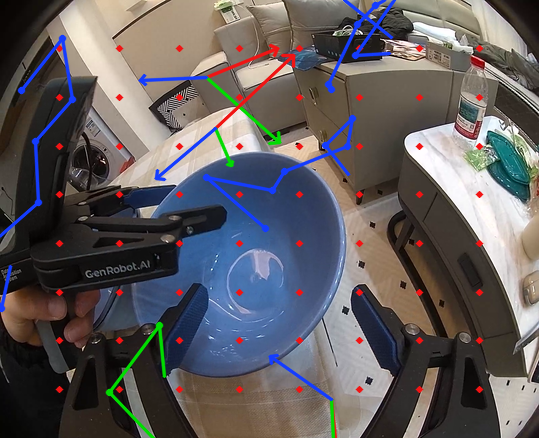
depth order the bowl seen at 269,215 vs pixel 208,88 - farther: pixel 208,88
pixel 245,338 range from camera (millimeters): 137
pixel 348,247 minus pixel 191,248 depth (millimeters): 463
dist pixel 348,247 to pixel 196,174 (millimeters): 569
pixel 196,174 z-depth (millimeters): 176
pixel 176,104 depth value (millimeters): 1288
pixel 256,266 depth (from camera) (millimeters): 188
